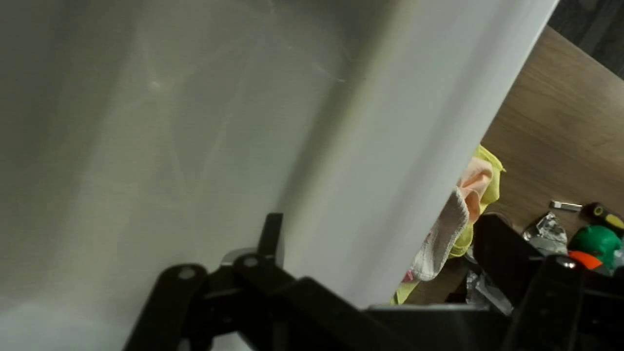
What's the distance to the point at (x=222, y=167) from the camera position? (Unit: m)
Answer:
0.223
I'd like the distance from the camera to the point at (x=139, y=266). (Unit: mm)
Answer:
231
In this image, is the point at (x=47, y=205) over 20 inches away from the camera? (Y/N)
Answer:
N
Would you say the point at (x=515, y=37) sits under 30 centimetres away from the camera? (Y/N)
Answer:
Y
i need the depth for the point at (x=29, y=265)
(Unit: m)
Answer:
0.218
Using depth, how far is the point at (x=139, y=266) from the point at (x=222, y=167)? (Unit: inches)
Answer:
3.3
